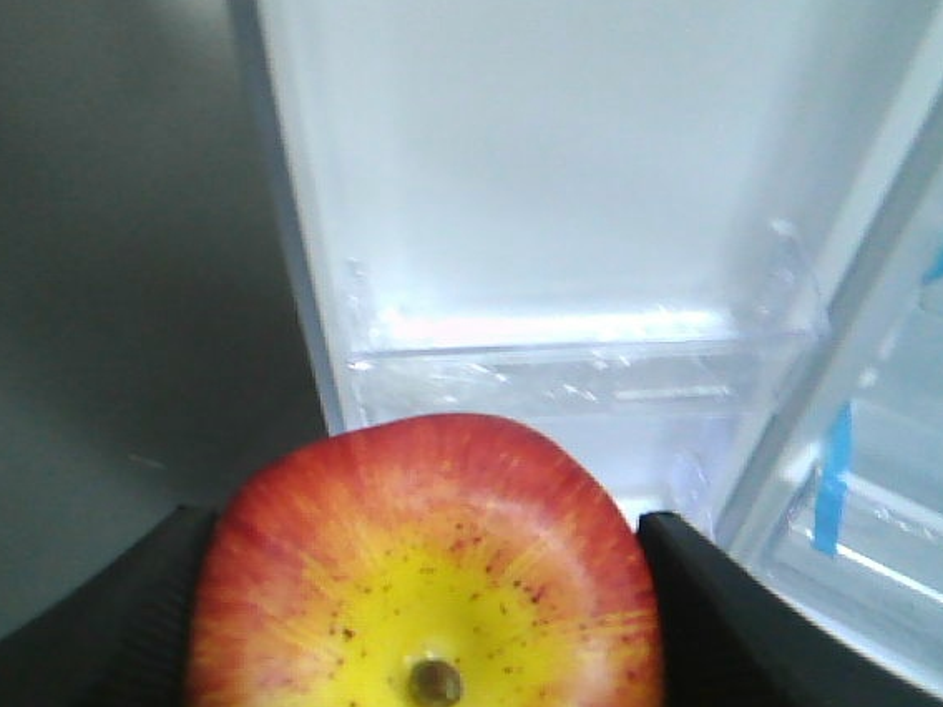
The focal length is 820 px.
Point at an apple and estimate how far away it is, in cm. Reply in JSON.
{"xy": [427, 614], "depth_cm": 10.0}
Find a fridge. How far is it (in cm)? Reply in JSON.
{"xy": [653, 228], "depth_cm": 50.2}
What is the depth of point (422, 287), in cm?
53.2
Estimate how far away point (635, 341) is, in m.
0.52
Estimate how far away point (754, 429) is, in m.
0.65
